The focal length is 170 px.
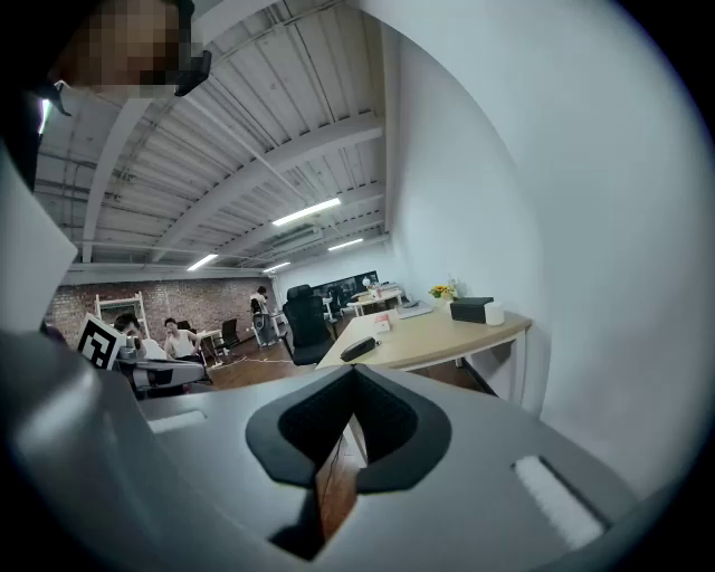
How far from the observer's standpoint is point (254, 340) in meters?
4.864

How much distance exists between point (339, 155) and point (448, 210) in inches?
78.47

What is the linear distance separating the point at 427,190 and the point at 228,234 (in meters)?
4.296

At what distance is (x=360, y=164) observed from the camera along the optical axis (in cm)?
251.7

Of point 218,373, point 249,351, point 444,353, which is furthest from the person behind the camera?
point 249,351

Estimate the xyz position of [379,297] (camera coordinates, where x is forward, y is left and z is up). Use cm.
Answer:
(263.6, -33.1, -23.6)

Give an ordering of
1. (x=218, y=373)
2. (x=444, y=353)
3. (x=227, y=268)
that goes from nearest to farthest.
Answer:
(x=444, y=353) < (x=218, y=373) < (x=227, y=268)

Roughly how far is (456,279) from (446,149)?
98.0 cm

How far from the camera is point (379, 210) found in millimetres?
4662

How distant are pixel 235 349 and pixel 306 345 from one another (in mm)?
3986

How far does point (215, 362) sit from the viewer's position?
318.9cm

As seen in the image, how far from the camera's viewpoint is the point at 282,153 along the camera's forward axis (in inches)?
64.39

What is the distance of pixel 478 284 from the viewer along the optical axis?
0.951 meters

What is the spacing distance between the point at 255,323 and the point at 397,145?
4832 millimetres

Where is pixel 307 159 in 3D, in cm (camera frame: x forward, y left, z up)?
(171.2, 60.5, 148.2)

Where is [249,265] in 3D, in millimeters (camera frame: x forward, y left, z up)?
(4943, 3546, 570)

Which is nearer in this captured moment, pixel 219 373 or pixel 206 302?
pixel 219 373

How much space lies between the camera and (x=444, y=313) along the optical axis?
102.1cm

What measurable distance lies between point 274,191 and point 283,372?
10.051ft

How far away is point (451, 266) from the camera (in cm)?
132.3

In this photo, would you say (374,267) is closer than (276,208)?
No

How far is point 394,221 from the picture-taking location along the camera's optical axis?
12.063 feet

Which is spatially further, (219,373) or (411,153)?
(219,373)
